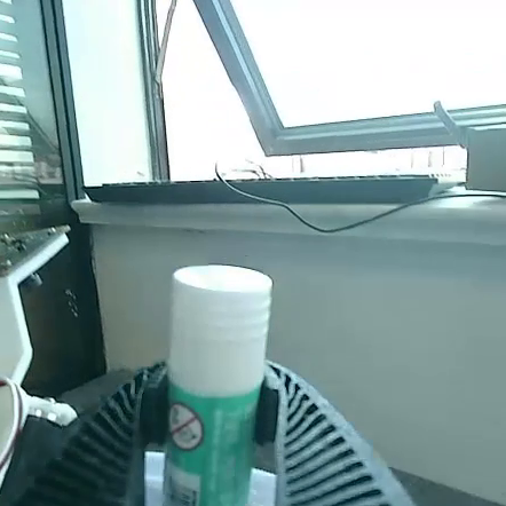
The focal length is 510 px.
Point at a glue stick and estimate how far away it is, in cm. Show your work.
Location: (220, 309)
Opposite edges: (168, 405), (255, 411)
Apparent size = √((255 − 168)² + (411 − 405)²) = 87 px
Real size ≈ 1.9 cm
Depth = focal length × real size / apparent size = 510 × 1.9 / 87 = 11.1 cm
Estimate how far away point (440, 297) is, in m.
0.456
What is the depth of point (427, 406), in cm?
49.5
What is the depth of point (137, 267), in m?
0.700
